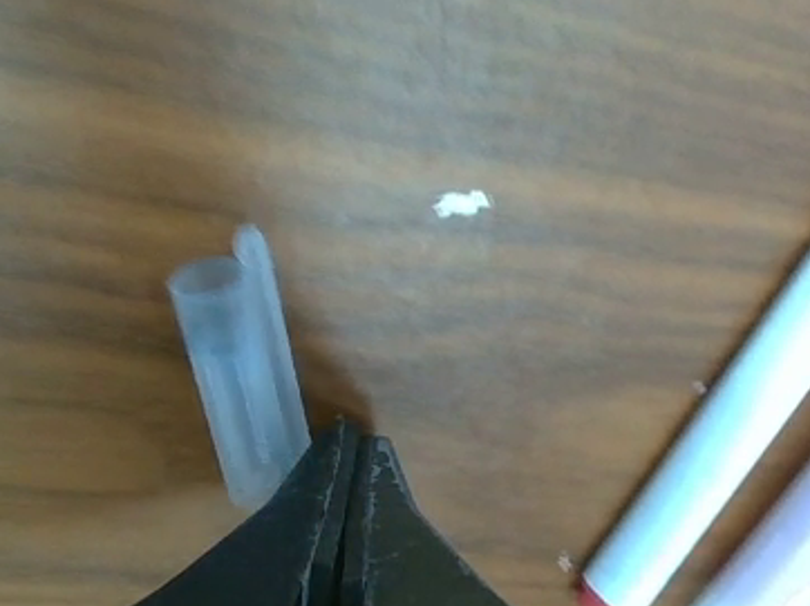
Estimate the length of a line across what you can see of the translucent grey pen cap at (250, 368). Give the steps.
Physical span ~ 1.5 cm
Edge pixels: (196, 381), (292, 358)
Span in pixels = sqrt((292 - 196)**2 + (381 - 358)**2) = 99 px
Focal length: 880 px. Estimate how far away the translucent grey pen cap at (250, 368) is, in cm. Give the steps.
Distance = focal length * physical span / span in pixels = 880 * 1.5 / 99 = 13.3 cm
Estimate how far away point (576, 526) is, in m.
0.178
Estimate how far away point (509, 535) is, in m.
0.174
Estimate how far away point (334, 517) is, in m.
0.104
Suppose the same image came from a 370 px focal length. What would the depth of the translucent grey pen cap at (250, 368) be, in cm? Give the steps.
Distance = focal length * physical span / span in pixels = 370 * 1.5 / 99 = 5.6 cm
